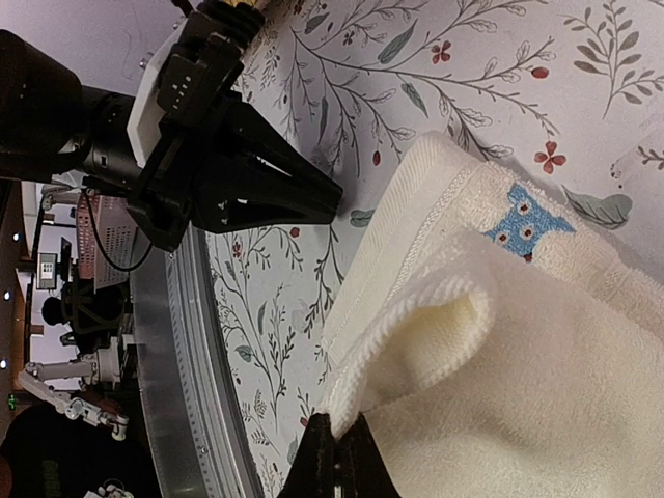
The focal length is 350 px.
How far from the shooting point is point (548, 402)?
3.42 inches

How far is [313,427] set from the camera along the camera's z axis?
0.08 metres

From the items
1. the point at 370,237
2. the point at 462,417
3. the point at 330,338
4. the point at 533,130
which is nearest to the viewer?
the point at 462,417

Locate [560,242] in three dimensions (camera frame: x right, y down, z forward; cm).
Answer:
(8.0, -0.2, 10.7)

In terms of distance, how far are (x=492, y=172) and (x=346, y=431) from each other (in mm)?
108

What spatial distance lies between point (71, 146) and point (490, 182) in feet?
0.69

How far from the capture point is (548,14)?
4.47 inches

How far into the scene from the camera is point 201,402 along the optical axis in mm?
373

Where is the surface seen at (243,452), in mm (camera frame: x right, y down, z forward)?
(-93, 212, 314)

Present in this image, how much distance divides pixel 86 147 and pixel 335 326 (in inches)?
7.07

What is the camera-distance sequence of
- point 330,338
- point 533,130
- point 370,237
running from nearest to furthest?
1. point 533,130
2. point 370,237
3. point 330,338

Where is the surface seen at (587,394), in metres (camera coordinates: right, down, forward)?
(0.076, 0.044, 0.081)

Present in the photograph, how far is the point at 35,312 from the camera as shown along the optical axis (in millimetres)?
2445

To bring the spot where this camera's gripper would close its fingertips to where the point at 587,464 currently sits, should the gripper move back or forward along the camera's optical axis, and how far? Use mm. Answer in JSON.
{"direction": "back", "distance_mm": 18}

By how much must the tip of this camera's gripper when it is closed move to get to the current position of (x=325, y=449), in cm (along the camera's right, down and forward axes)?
(-0.3, -0.5, -2.0)

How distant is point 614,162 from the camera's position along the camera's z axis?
9.7 cm

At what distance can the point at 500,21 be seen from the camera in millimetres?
132

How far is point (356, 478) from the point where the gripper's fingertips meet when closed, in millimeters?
32

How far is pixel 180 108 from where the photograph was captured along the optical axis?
0.404 ft

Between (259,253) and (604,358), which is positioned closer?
(604,358)

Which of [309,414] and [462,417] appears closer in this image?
[462,417]

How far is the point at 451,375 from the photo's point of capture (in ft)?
0.33

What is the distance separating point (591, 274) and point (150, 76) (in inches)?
6.75

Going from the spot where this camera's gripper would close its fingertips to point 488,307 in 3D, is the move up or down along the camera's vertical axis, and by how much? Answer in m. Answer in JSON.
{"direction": "up", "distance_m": 0.035}

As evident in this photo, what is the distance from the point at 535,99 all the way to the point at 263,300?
23.1 centimetres

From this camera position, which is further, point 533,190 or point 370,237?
point 370,237

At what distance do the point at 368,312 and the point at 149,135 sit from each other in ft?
0.46
